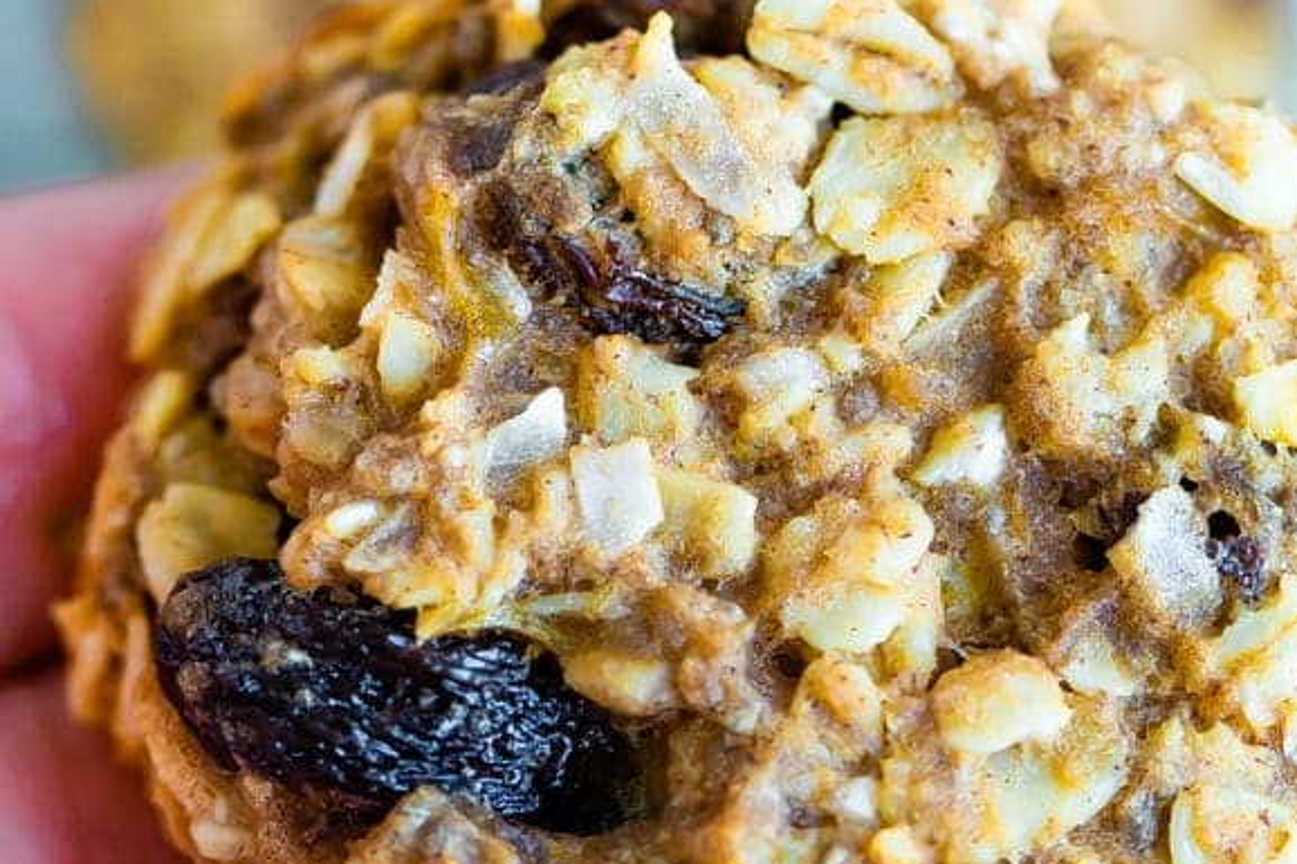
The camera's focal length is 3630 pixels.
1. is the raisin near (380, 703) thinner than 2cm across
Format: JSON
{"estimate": true}
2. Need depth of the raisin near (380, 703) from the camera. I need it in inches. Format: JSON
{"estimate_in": 5.8}
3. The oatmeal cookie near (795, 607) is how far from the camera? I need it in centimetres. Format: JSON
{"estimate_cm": 14.5}
